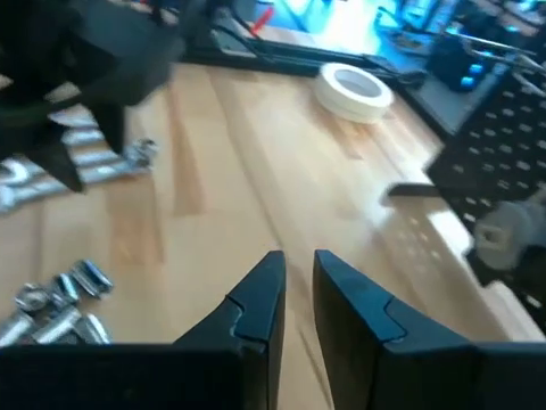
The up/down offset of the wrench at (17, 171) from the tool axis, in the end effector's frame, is 2.8 cm down.
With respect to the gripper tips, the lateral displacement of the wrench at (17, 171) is 22.5 cm left.
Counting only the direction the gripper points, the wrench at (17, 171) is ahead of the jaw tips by 19.9 cm.
